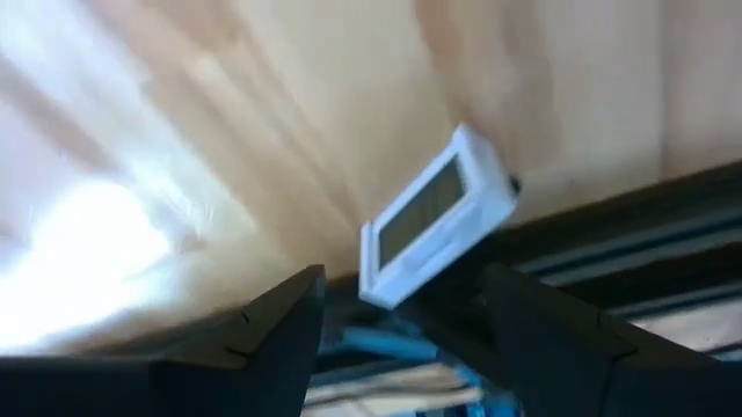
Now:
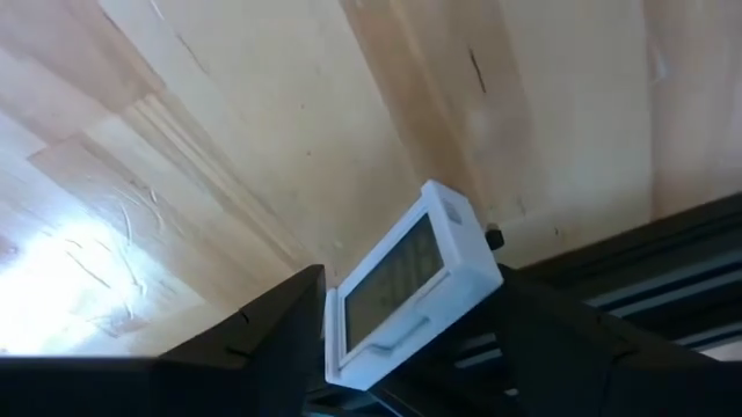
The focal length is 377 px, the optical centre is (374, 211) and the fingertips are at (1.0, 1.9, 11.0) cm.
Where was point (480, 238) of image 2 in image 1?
[502, 178]
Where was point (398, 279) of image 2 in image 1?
[428, 211]
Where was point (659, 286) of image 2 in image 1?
[659, 239]
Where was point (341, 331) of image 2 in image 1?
[375, 255]
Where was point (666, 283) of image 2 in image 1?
[666, 236]
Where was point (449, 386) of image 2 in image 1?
[469, 315]
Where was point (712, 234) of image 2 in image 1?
[715, 196]
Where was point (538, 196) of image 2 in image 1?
[555, 153]
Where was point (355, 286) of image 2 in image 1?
[389, 219]
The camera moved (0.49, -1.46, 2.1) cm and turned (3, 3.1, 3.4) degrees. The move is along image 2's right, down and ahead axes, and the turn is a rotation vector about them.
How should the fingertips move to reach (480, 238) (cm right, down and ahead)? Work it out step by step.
In image 1: (502, 178)
Lens distortion: small
Without the rotation = (502, 178) rotated by (-3, -3.1, -3.4) degrees = (478, 191)
Parallax in y = 191 - 238 = -47 px
Pixels from centre = 191 - 211 = -20 px
Depth = (focal length · move down - pixels from centre · move ahead) / parallax = (377 · (-1.46) - (-20) · 2.1) / (-47) = (-550.42 - (-42)) / (-47) = -508.42 / (-47) = 10.8 cm
Right of the camera = (x - centre x) · depth / focal length = (480 - 374) · 10.8 / 377 = 3.0 cm
Down from the camera = (y - centre y) · depth / focal length = (238 - 211) · 10.8 / 377 = 0.8 cm
Offset = (right, down, depth) - fingertips = (3.0, 0.8, 10.8) - (1.0, 1.9, 11.0) = (2.0, -1.1, -0.2) cm
If I closed now, would that point be between the fingertips? maybe
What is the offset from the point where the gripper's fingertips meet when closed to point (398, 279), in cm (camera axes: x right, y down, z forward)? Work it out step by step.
In image 1: (428, 211)
Lens distortion: small
Without the rotation = (428, 211) rotated by (-3, -3.1, -3.4) degrees = (408, 228)
Parallax in y = 228 - 279 = -51 px
Pixels from centre = 228 - 211 = 17 px
Depth = (focal length · move down - pixels from centre · move ahead) / parallax = (377 · (-1.46) - 17 · 2.1) / (-51) = (-550.42 - 35.7) / (-51) = -586.12 / (-51) = 11.5 cm
Right of the camera = (x - centre x) · depth / focal length = (398 - 374) · 11.5 / 377 = 0.7 cm
Down from the camera = (y - centre y) · depth / focal length = (279 - 211) · 11.5 / 377 = 2.1 cm
Offset = (right, down, depth) - fingertips = (0.7, 2.1, 11.5) - (1.0, 1.9, 11.0) = (-0.3, 0.2, 0.5) cm
If I closed now, would that point be between the fingertips? yes
